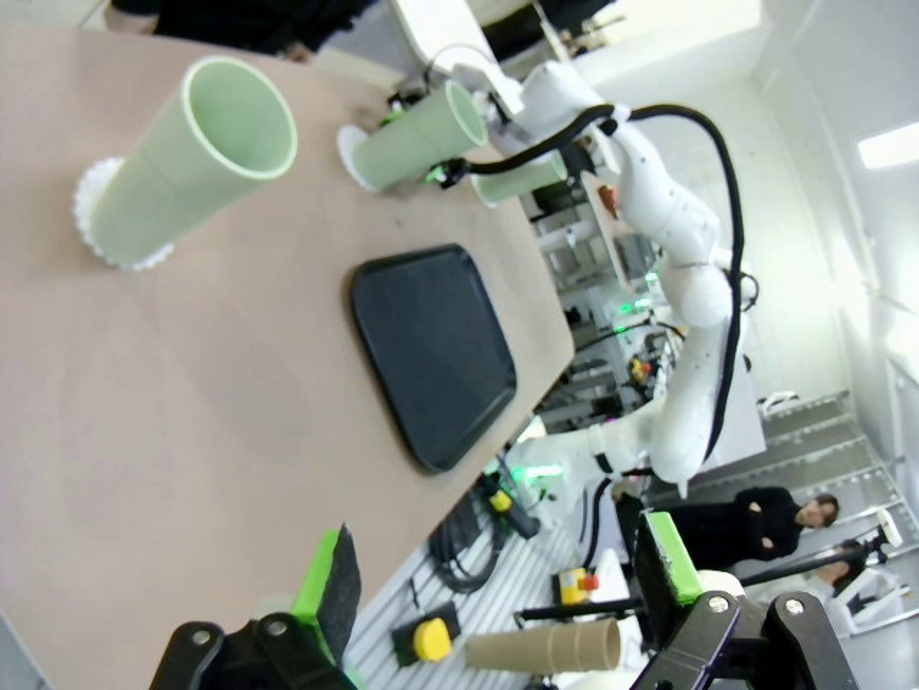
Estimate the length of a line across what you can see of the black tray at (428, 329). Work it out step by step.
Physical span ~ 26.4 cm
Opposite edges: (400, 256), (474, 441)
Span in the image = sqrt((474 - 400)**2 + (441 - 256)**2) = 199 px
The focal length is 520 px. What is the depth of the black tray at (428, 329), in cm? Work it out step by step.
Distance = focal length * physical span / span in the image = 520 * 26.4 / 199 = 69.0 cm
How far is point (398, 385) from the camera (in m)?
0.595
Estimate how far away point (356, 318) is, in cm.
55.8
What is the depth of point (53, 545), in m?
0.238
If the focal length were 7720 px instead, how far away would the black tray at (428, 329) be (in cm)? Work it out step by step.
Distance = focal length * physical span / span in the image = 7720 * 26.4 / 199 = 1024.2 cm
